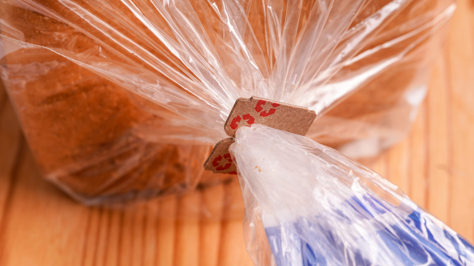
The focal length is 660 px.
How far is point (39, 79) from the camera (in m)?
0.158
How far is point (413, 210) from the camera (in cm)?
14.9
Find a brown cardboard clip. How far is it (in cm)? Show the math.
Position in the image: (257, 116)
Endpoints: (204, 164), (302, 107)
Size in the image = sqrt((302 - 204)^2 + (164 - 107)^2) = 113 px
True size ≈ 2.6 cm
Distance from the camera = focal length * true size / size in the image = 660 * 2.6 / 113 = 15.2 cm
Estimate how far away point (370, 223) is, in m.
0.144
